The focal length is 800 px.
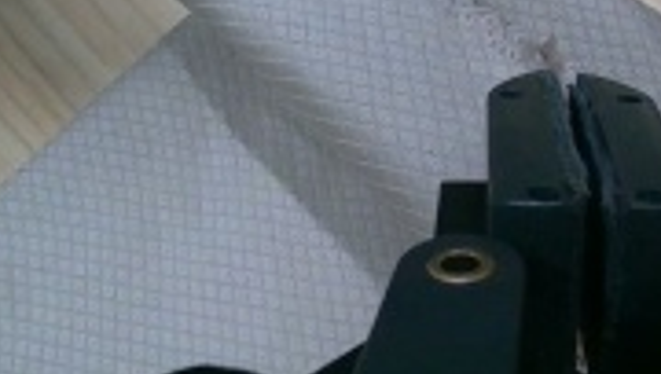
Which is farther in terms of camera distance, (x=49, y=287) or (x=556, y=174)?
(x=49, y=287)

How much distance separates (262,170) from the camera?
16.9 cm

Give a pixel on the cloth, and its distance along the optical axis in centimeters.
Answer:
(163, 210), 17.4 centimeters

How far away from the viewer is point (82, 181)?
18.3cm

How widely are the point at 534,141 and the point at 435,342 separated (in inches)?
1.22

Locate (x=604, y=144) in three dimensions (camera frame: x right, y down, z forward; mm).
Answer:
(30, -5, 84)

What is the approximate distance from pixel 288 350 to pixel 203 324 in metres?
0.020

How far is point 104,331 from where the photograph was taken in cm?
16.6

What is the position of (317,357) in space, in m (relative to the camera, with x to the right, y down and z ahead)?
(-0.001, 0.028, 0.138)

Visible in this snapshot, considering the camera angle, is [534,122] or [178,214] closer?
[534,122]

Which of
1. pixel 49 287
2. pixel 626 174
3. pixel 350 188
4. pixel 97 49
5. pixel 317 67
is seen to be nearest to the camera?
pixel 626 174

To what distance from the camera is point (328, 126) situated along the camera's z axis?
127mm

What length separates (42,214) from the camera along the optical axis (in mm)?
183

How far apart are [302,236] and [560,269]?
0.278ft

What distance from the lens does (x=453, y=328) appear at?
6.3cm

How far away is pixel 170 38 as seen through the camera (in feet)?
0.630

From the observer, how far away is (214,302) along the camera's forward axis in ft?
0.510
